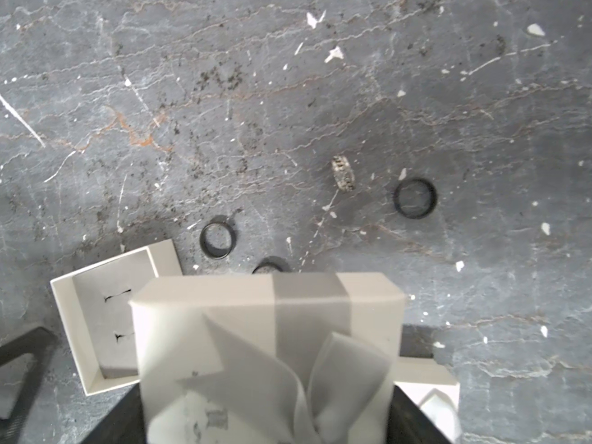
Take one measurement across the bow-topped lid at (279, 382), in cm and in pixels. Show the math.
True size ≈ 6.7 cm
Opposite edges: (139, 382), (393, 382)
Size in pixels = 393 − 139 = 254 px
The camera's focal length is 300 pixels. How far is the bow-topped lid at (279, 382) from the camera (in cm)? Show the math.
Distance from the camera = focal length × true size / size in pixels = 300 × 6.7 / 254 = 7.9 cm
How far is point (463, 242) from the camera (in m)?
0.182
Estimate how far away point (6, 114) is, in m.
0.221
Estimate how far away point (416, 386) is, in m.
0.180
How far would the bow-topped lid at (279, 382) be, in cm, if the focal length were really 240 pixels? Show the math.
Distance from the camera = focal length × true size / size in pixels = 240 × 6.7 / 254 = 6.3 cm
